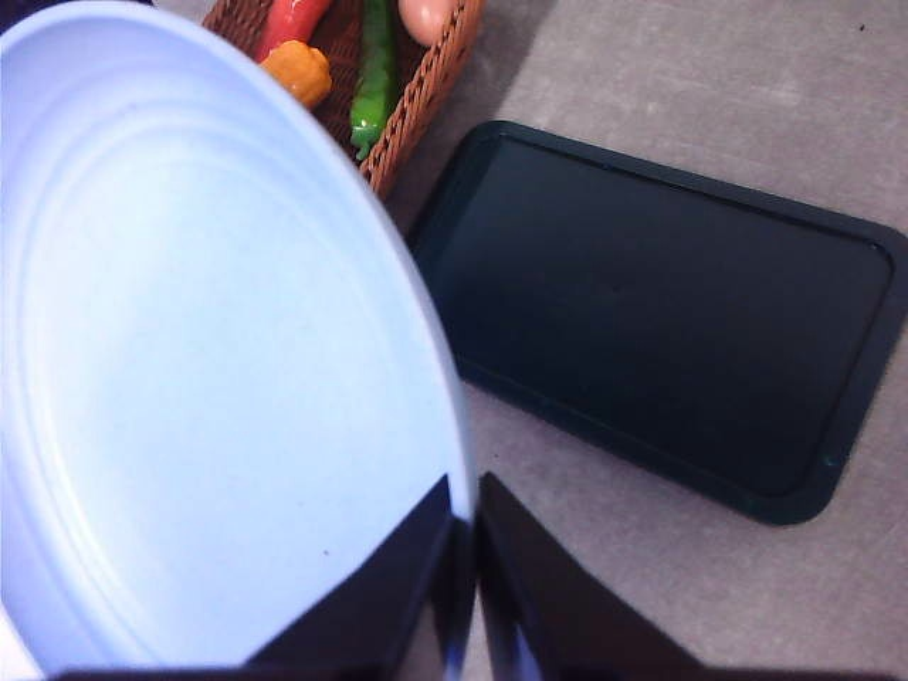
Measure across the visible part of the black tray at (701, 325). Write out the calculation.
Physical size ≈ 26.5 cm
Edges: (427, 208), (871, 393)
Size in the image = √((871 − 427)² + (393 − 208)²) = 481 px
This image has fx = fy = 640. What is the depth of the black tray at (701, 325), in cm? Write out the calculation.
Distance = focal length × physical size / size in the image = 640 × 26.5 / 481 = 35.3 cm
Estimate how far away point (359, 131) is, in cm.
39.9
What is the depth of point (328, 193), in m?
0.126
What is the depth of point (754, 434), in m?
0.314
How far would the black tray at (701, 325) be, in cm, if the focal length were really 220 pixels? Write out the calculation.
Distance = focal length × physical size / size in the image = 220 × 26.5 / 481 = 12.1 cm
